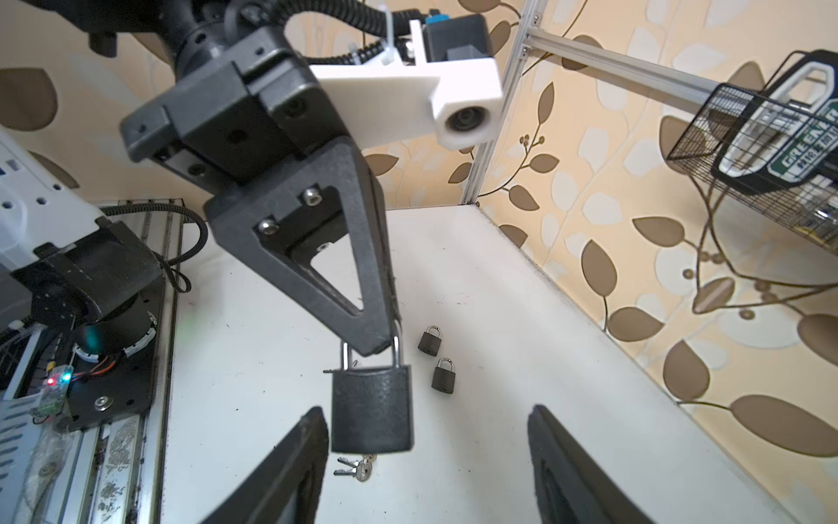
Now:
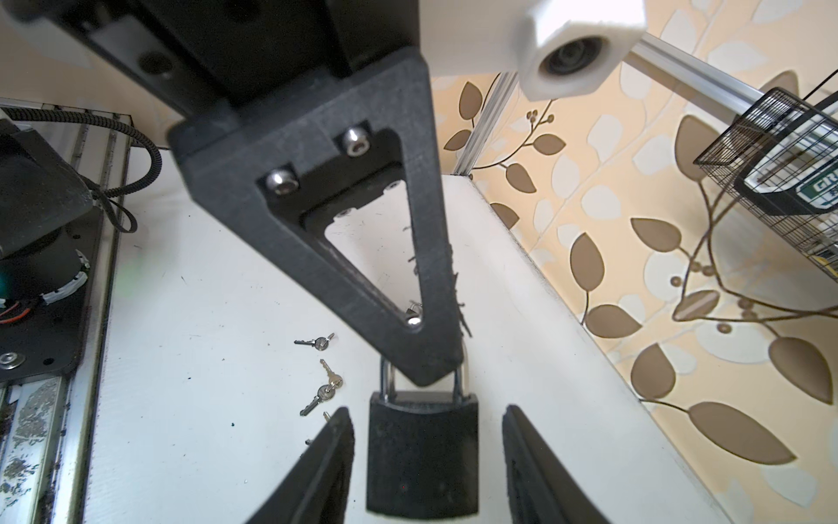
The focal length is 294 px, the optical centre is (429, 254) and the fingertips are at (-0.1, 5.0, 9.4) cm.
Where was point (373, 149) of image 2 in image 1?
[326, 200]
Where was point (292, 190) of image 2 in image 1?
[275, 231]
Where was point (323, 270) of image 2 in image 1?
[294, 279]
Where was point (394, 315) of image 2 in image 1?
[345, 307]
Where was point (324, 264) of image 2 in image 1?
[296, 276]
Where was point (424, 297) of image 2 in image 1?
[364, 293]
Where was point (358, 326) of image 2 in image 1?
[320, 317]
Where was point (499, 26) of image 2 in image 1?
[415, 107]
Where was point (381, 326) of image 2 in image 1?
[334, 315]
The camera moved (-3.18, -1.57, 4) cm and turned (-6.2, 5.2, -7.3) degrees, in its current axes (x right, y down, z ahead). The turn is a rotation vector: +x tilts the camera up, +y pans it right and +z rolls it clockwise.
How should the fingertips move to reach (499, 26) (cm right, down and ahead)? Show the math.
Same point in image 1: (415, 107)
Lens distortion: small
With the camera's turn undone = (415, 107) rotated by (6.2, -5.2, 7.3) degrees = (409, 61)
Shift in x = 409 - 499 = -90 px
Pixels from centre = 409 - 429 = -20 px
Depth = (focal length × move right - pixels from centre × move ahead) / shift = (294 × (-3.18) - (-20) × 4) / (-90) = (-934.92 - (-80)) / (-90) = -854.92 / (-90) = 9.5 cm
Right of the camera ≈ 2.2 cm
Down from the camera ≈ -6.9 cm
Offset = (right, down, depth) - fingertips = (2.2, -6.9, 9.5) - (-0.1, 5.0, 9.4) = (2.3, -11.9, 0.1) cm
Between the fingers? no
